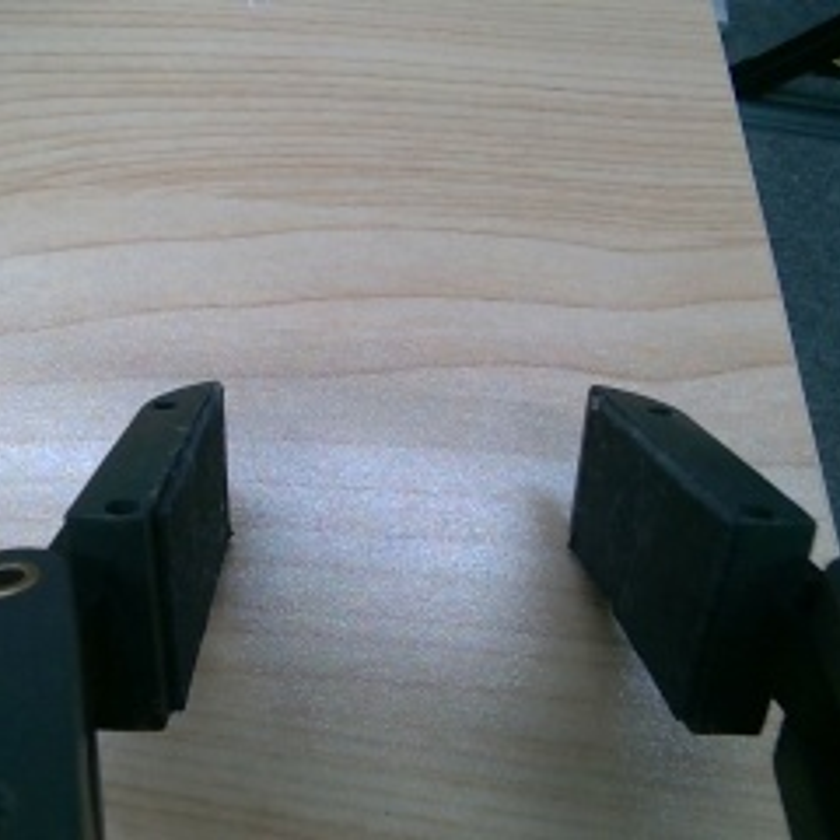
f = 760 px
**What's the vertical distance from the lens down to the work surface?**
10.3 centimeters

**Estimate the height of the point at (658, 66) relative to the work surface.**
0.0 centimeters

